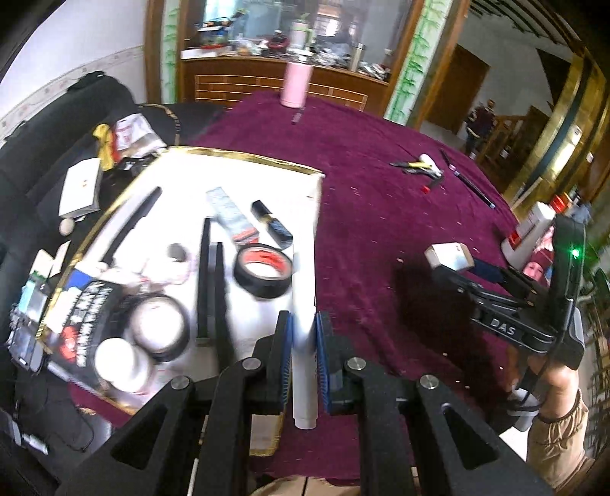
Operator: For my depth test, please say which of the spot at pixel (476, 216) and the spot at pixel (225, 261) is the farther object.
Robot: The spot at pixel (476, 216), I'd say.
Operator: Can you estimate how far the spot at pixel (218, 140) is from the spot at pixel (225, 66), in m? A rough figure will do.
Robot: About 1.00 m.
Operator: Distance of the spot at pixel (267, 315) relative to the spot at pixel (225, 261), in m? A rough figure will do.
Robot: ~0.07 m
Operator: distance camera the spot at pixel (218, 140)
Answer in m. A rough figure will do.
Robot: Maybe 0.38 m.
